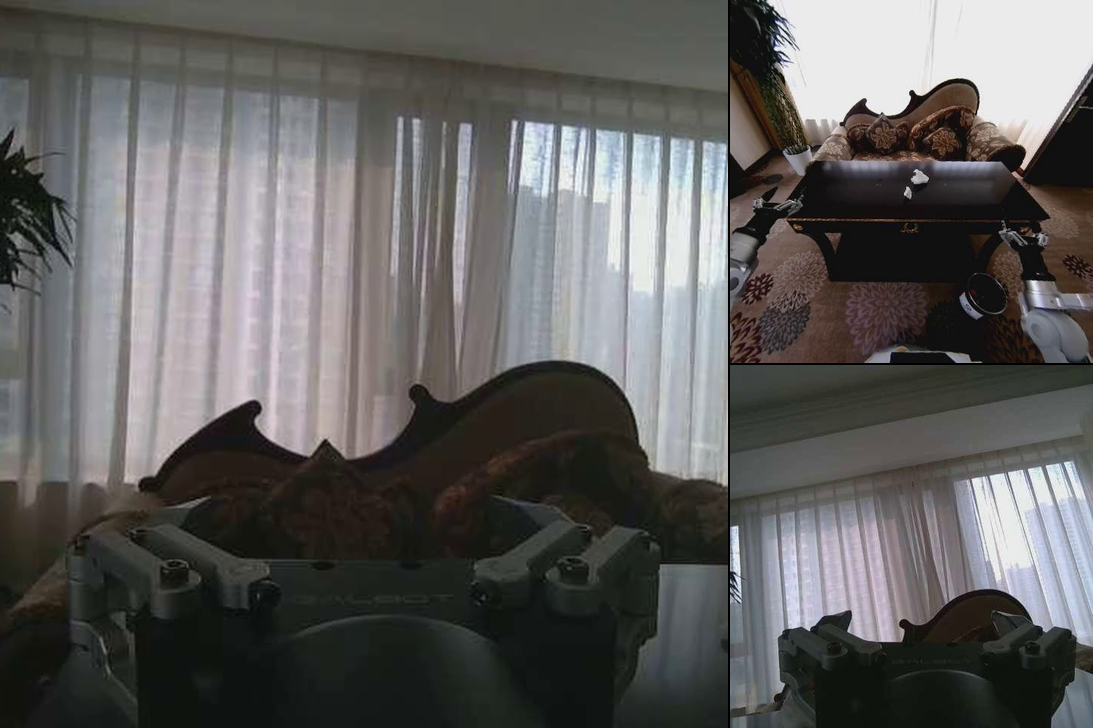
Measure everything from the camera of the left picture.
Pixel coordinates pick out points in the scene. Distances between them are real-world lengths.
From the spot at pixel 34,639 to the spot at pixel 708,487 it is 1.74 m.
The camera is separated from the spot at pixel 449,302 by 2.63 m.
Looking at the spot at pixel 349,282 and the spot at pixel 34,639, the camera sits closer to the spot at pixel 34,639.
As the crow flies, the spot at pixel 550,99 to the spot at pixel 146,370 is 2.14 m.
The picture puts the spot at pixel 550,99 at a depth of 2.74 m.
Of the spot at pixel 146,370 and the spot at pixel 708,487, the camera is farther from the spot at pixel 146,370.
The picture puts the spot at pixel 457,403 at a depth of 2.04 m.
